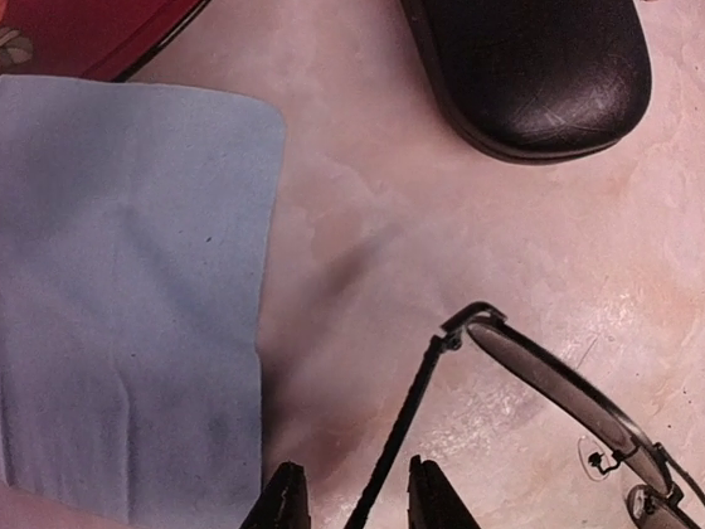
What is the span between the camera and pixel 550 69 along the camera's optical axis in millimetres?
89

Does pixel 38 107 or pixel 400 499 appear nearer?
pixel 38 107

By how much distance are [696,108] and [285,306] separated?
16.3 centimetres

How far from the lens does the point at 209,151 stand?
4.37 inches

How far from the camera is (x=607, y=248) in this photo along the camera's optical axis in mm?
122

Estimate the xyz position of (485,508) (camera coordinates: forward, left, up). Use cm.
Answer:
(12.0, -4.1, -7.6)

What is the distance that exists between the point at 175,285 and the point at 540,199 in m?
0.10

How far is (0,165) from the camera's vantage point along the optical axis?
0.09 metres

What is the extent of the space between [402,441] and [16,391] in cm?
11.9

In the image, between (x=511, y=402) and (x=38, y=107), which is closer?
(x=38, y=107)

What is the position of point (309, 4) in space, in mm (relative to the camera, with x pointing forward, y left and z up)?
(114, 13, 76)

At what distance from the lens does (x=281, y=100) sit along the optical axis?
0.11m

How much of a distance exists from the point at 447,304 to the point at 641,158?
8.4 centimetres

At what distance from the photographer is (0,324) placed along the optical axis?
0.11m

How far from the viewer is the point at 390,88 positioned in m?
0.12

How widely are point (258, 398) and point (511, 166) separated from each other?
0.311ft

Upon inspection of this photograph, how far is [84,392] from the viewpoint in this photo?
10.9 centimetres

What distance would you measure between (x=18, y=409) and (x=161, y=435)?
5.2 centimetres

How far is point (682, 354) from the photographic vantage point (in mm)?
125

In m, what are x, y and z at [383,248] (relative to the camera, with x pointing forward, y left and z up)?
(0.117, -0.008, 0.004)
